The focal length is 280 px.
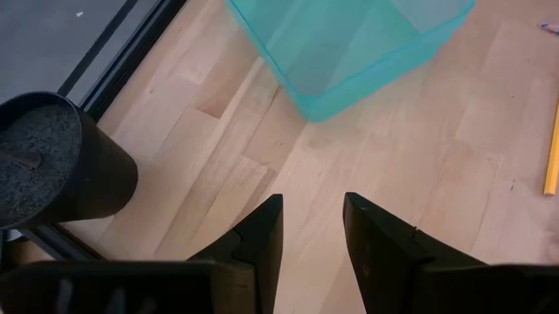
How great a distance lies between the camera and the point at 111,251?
0.977 ft

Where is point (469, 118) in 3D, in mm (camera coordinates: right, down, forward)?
(190, -42, 284)

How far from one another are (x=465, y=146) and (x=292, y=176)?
0.173m

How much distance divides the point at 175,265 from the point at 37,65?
1.847 metres

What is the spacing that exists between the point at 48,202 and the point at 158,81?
19.8cm

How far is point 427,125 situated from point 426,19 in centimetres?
12.5

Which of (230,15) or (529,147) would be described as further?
(230,15)

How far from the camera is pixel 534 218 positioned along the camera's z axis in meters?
0.248

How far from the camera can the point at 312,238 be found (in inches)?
10.71

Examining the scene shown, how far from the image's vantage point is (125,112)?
0.351m

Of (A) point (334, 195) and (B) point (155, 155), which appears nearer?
(A) point (334, 195)

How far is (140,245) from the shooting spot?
0.295 metres

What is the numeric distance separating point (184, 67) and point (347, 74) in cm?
20.3

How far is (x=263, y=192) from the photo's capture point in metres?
0.293

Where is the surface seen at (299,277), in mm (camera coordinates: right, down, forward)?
(16, 110, 263)

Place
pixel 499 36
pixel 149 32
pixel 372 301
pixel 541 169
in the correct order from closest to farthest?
pixel 372 301
pixel 541 169
pixel 499 36
pixel 149 32

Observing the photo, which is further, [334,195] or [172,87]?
[172,87]

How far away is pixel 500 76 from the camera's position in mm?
293

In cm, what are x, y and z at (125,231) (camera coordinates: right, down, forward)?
(-16.9, 7.8, 30.2)

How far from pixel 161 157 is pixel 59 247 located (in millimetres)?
138

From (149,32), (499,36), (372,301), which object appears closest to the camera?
(372,301)

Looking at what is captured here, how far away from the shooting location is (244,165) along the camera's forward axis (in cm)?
30.6

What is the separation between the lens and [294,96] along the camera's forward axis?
0.878ft
